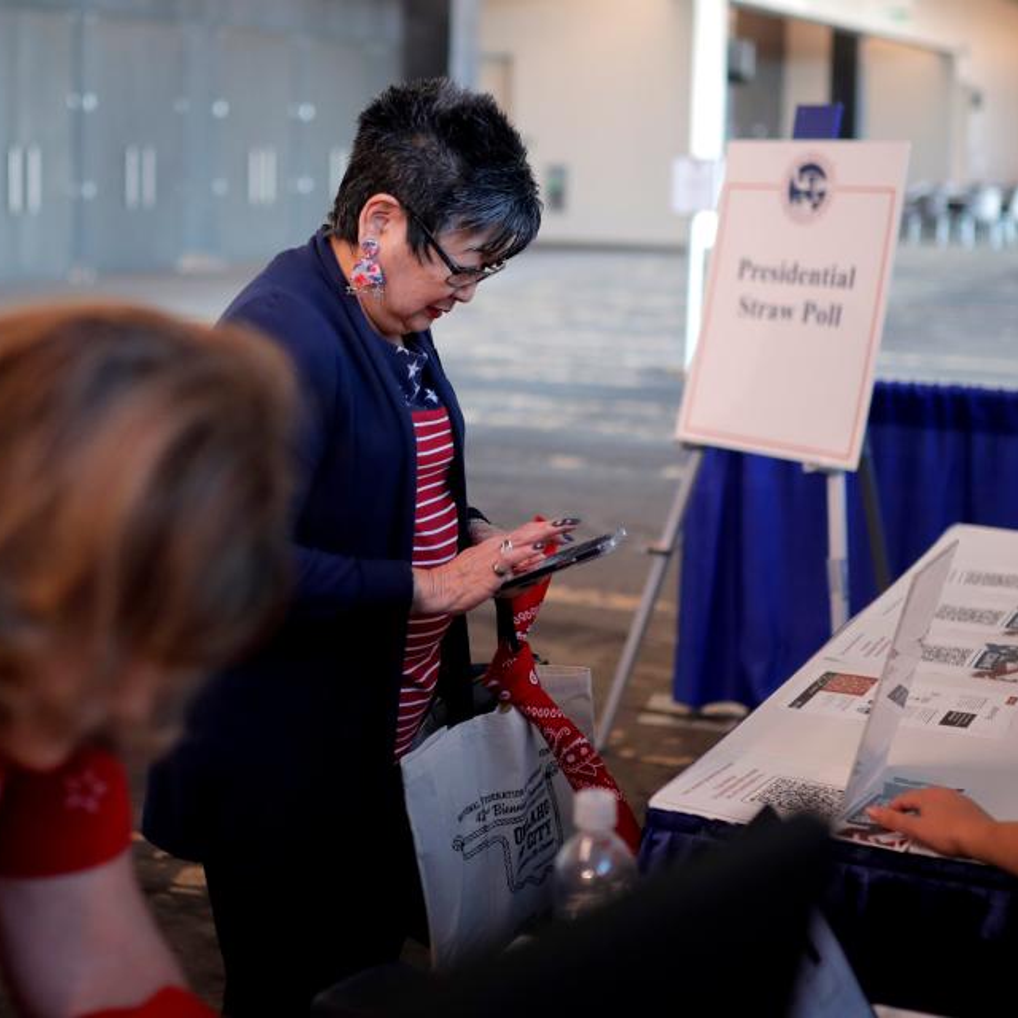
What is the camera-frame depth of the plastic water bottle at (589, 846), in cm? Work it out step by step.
Edges: (590, 787), (590, 910)
Actual size parallel to the image plane ≈ 10.1 cm
Size in pixels = 910 − 787 = 123 px
Focal length ≈ 1830 px
Distance from the camera = focal length × actual size ÷ size in pixels = 1830 × 10.1 ÷ 123 = 150.3 cm
